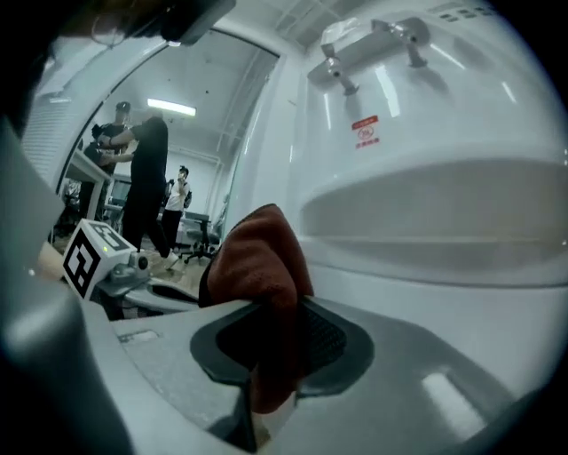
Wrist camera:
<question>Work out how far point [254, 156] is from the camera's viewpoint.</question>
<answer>roughly 57.8 centimeters</answer>
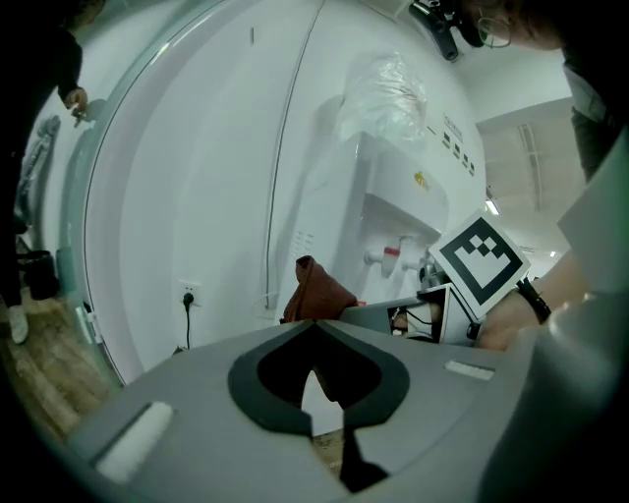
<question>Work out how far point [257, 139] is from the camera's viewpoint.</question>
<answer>roughly 40.0 centimeters</answer>
